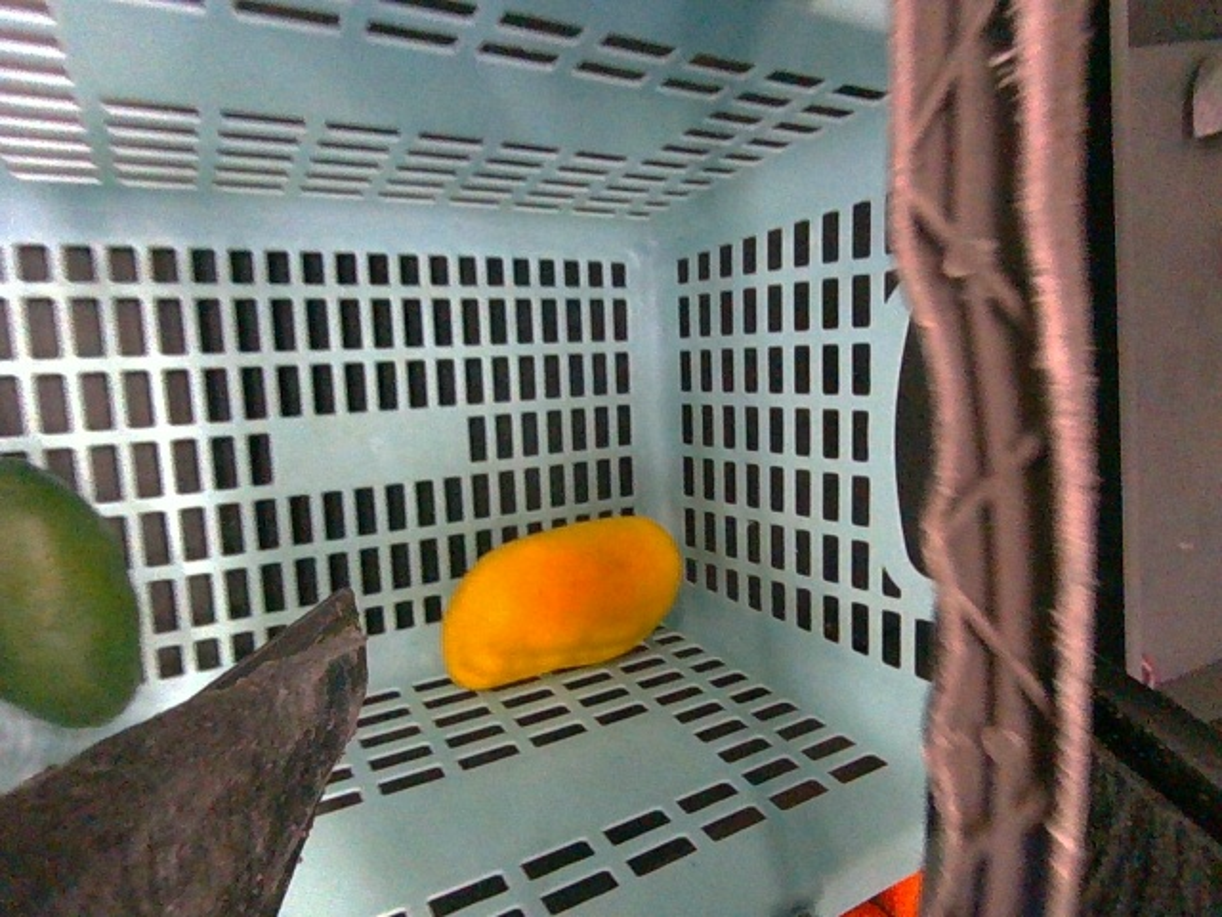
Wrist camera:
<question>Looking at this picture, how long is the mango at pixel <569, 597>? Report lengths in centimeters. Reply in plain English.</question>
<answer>Measured end to end, the mango at pixel <569, 597> is approximately 11.3 centimetres.</answer>
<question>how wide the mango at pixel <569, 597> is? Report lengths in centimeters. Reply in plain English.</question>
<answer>The width across the mango at pixel <569, 597> works out to 6.4 centimetres.</answer>
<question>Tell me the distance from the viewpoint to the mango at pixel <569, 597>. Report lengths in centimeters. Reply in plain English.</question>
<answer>The mango at pixel <569, 597> has a depth from the camera of 34.4 centimetres.</answer>
